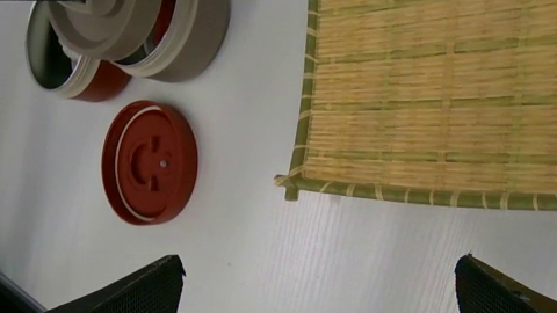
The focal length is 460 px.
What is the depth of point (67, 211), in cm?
51.3
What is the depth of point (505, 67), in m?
0.267
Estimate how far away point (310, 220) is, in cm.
34.3
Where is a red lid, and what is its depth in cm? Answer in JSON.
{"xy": [150, 152], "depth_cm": 43.2}
